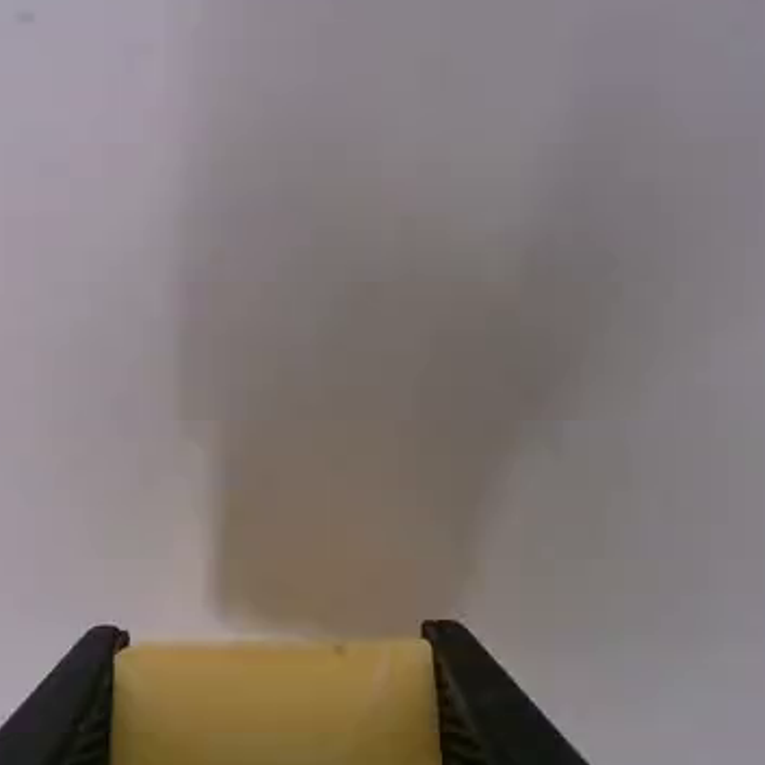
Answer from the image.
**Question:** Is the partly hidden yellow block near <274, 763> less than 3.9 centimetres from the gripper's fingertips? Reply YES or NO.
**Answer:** YES

